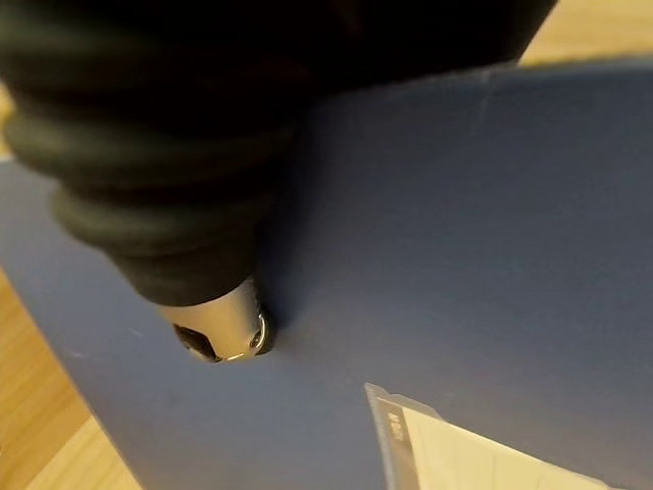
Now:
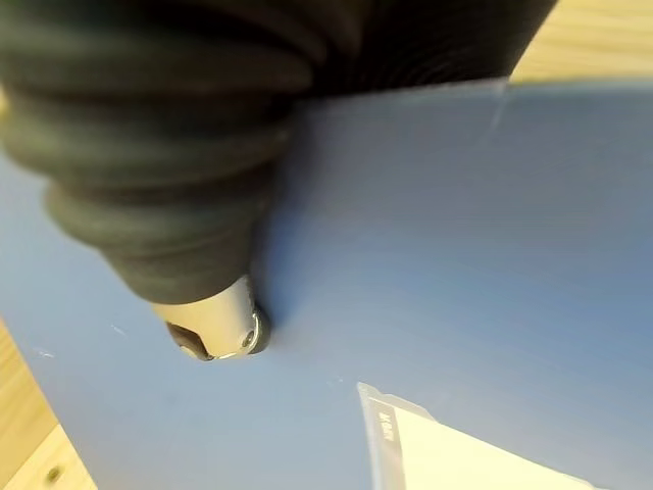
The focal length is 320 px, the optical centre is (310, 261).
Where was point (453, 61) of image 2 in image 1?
moved
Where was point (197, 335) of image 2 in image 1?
on the gripper
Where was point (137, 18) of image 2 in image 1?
on the gripper
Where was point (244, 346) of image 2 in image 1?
on the gripper
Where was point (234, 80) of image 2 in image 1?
on the gripper
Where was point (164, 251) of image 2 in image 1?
on the gripper
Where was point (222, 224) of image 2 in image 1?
on the gripper
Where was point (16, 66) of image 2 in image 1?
on the gripper
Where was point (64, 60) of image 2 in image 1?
on the gripper
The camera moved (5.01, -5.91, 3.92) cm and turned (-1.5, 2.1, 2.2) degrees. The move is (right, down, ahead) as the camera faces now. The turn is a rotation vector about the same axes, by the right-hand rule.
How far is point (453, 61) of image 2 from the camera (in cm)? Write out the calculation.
Match in image 1: it moved, so can't triangulate
Estimated depth: about 7.4 cm
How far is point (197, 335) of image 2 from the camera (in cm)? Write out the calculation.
Match in image 1: it moves with the camera, so can't triangulate
Estimated depth: about 9.4 cm
